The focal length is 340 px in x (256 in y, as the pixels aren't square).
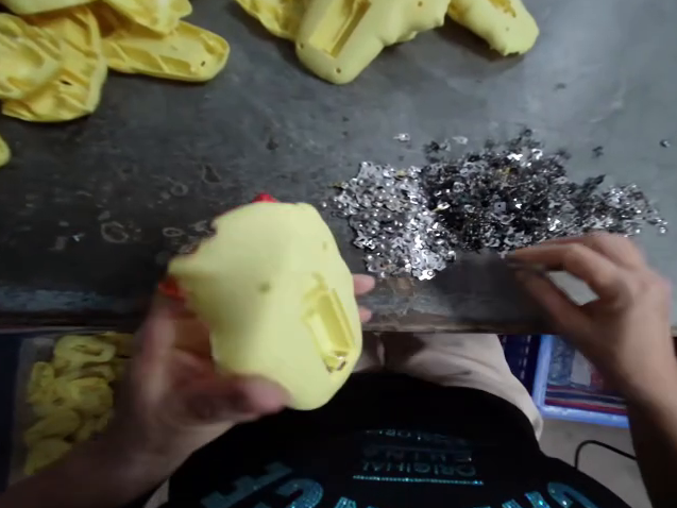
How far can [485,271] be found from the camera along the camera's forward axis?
252mm

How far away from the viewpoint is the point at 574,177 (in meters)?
0.280

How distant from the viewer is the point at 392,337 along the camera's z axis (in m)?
0.381

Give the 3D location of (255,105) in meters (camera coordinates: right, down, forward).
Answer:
(-0.057, -0.149, 0.319)

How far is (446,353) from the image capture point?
0.349m

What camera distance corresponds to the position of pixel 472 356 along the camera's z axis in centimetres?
34.7

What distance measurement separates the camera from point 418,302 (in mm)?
243

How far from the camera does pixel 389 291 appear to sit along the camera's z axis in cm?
24.8

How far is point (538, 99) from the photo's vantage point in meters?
0.318

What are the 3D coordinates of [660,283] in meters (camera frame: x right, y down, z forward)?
(0.220, 0.024, 0.190)

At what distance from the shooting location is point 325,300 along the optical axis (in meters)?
0.150

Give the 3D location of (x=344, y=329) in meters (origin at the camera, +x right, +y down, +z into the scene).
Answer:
(0.003, 0.046, 0.158)
